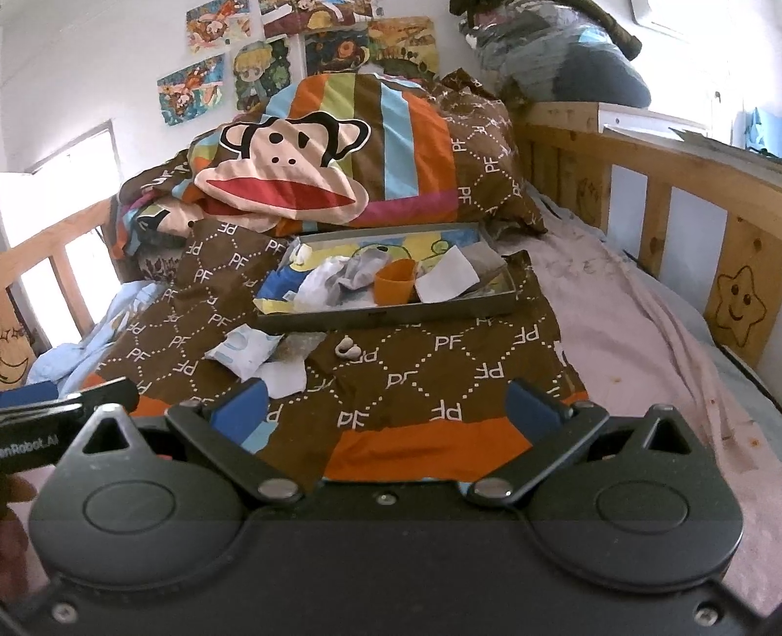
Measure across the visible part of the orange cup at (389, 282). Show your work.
Physical size ≈ 5.9 cm
Endpoints: (374, 282), (414, 282)
Apparent size = 414 − 374 = 40 px
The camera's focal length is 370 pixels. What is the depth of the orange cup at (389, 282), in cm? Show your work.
Distance = focal length × physical size ÷ apparent size = 370 × 5.9 ÷ 40 = 54.6 cm
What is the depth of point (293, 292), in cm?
62.1
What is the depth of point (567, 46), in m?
0.892
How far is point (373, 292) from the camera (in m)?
0.570
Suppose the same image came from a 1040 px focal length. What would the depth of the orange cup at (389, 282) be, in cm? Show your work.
Distance = focal length × physical size ÷ apparent size = 1040 × 5.9 ÷ 40 = 153.4 cm
